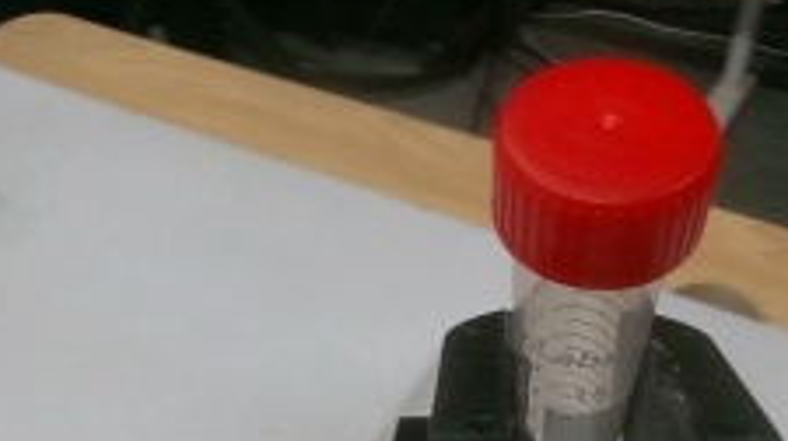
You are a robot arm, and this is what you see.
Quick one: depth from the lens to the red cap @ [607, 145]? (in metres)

Depth: 0.055 m.

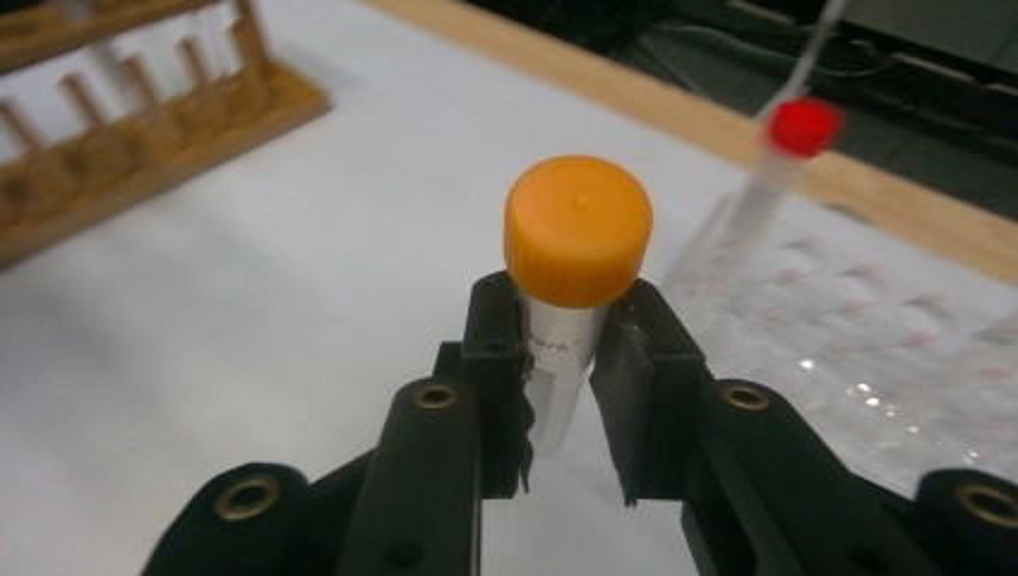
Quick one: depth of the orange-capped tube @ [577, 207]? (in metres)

Depth: 0.061 m.

